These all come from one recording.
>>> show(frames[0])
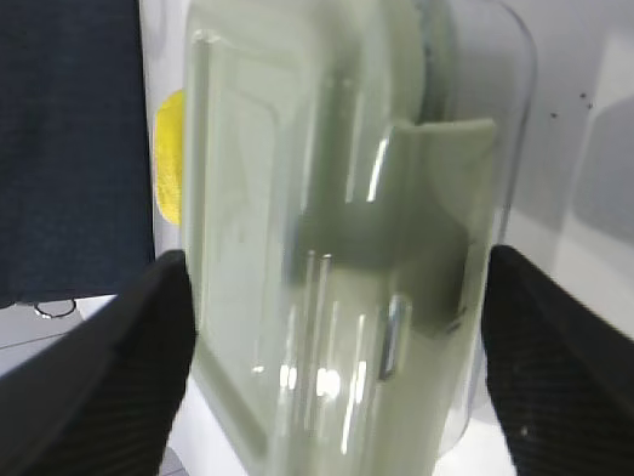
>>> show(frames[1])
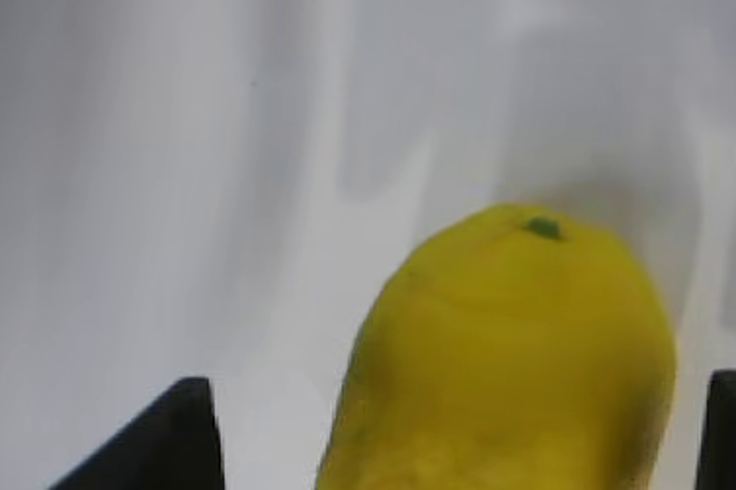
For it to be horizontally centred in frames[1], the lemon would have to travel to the left.
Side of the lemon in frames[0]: left.
